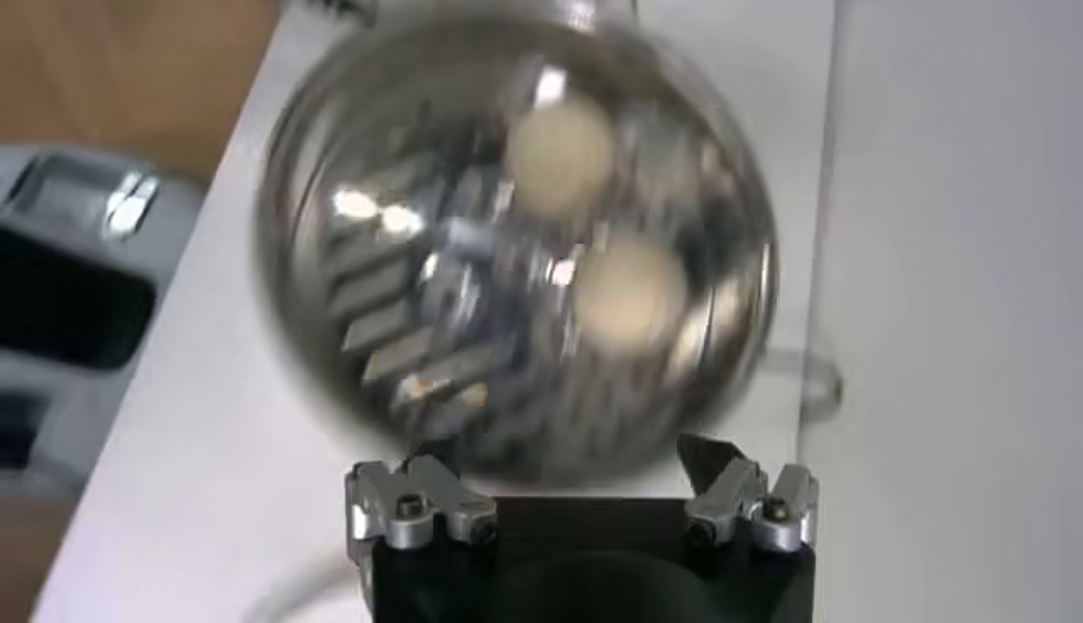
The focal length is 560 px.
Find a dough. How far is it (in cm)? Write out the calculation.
Location: (630, 286)
Edges: (630, 234), (630, 356)
Span in the image = 356 - 234 = 122 px
Actual span ≈ 7.8 cm
Depth = focal length · actual span / span in the image = 560 · 7.8 / 122 = 35.8 cm
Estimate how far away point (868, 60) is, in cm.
64.6
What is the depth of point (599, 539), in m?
0.147
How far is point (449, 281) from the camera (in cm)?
36.1
